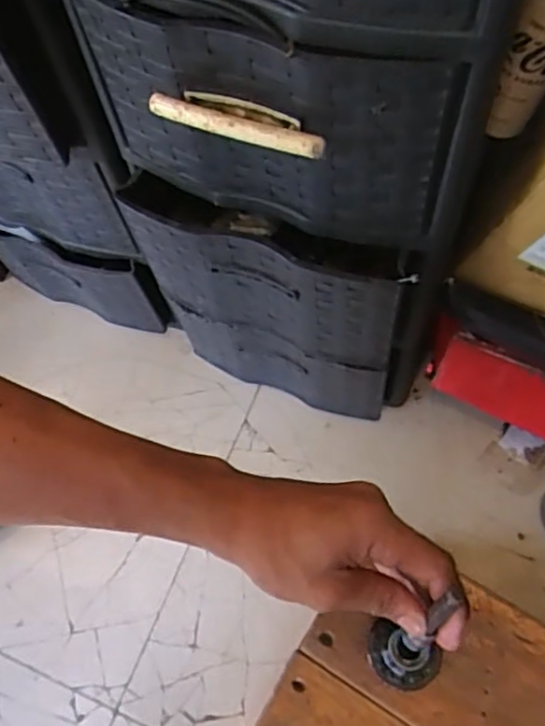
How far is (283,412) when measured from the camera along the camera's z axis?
0.94 m

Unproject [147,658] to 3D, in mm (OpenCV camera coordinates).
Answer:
(-159, 374, 842)

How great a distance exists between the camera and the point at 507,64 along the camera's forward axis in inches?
19.80

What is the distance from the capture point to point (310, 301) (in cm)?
64.1

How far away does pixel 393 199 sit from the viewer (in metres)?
0.52

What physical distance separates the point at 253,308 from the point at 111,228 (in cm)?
21.9

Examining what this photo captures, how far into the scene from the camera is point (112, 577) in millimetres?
886

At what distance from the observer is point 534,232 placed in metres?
0.56

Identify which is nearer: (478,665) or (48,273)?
(478,665)

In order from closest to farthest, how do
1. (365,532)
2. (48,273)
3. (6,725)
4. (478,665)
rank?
1. (365,532)
2. (478,665)
3. (6,725)
4. (48,273)

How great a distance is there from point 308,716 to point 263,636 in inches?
16.26

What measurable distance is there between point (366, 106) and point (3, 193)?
0.56 m

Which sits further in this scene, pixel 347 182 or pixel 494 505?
pixel 494 505

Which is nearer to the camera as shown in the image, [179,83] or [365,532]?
[365,532]

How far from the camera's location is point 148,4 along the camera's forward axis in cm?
42.8

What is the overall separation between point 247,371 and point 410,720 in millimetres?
564

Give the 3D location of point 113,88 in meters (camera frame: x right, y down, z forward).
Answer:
(-0.138, -0.239, 0.553)

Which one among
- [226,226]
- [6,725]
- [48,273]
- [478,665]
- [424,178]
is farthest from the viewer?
[48,273]

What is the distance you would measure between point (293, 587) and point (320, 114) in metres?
0.32

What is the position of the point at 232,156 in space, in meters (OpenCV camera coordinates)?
(-0.035, -0.178, 0.549)

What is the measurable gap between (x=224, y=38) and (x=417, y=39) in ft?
0.43

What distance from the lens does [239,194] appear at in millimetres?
592

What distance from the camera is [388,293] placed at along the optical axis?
1.898 ft
